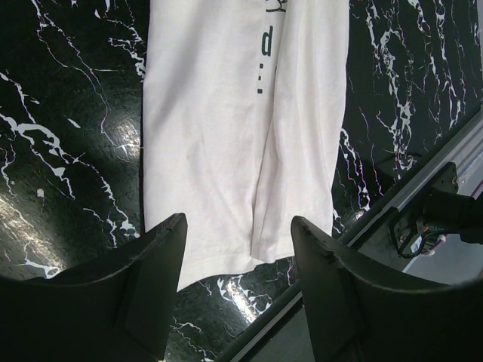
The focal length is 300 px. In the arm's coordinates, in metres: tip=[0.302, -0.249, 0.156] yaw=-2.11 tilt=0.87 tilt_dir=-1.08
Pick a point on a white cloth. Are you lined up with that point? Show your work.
White cloth: at (240, 136)
Spot straight below the gripper: (161, 185)
Offset right in the picture ≈ 0.081 m
Offset up in the picture ≈ 0.045 m
Picture right, in the arm's axes = (cos(yaw), sin(yaw)) = (cos(-2.11), sin(-2.11)) = (-0.513, -0.858)
Picture up, in the arm's axes = (-sin(yaw), cos(yaw)) = (0.858, -0.513)
Move = offset right × picture right + offset up × picture up = 0.081 × (-0.513, -0.858) + 0.045 × (0.858, -0.513) = (-0.003, -0.093) m
New position = tip + move = (0.302, -0.249) + (-0.003, -0.093) = (0.299, -0.342) m
Distance to move = √((-0.003)² + (-0.093)²) = 0.093 m
Lined up (within 0.02 m)? 0.093 ≥ 0.02, so no
